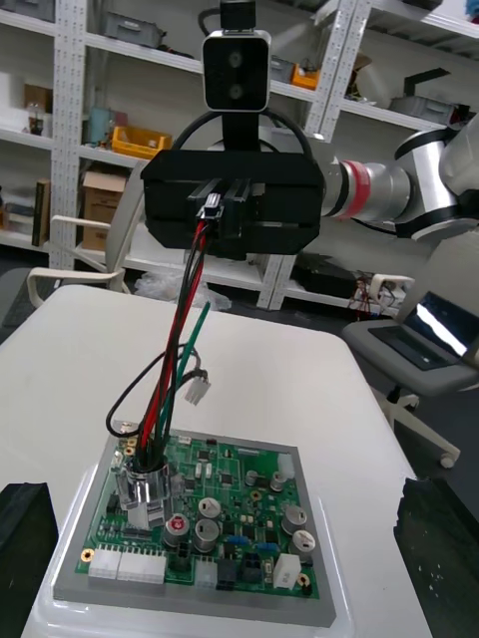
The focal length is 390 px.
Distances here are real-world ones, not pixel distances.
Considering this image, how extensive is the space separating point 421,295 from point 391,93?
1.522 metres

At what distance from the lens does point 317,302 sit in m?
3.077

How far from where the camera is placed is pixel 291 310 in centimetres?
299.0

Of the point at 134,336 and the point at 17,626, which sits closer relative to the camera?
the point at 17,626

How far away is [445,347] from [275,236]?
172.4 cm

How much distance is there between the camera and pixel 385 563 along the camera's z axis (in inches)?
19.01

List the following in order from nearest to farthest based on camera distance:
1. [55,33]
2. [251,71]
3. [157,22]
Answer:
[251,71]
[55,33]
[157,22]

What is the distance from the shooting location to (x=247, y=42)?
0.232m

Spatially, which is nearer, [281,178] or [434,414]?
[281,178]

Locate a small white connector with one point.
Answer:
[198, 389]

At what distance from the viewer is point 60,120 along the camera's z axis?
2167 mm

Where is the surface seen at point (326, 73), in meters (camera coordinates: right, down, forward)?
(0.507, -1.369, 2.167)

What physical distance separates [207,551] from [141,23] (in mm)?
2483

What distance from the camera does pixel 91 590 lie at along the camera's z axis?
0.833 ft

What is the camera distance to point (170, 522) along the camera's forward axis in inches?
11.56

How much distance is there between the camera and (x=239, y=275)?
2882mm

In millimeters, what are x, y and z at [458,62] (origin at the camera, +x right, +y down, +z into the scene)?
(1415, -1628, 2462)

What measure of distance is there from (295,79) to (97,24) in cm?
113.2
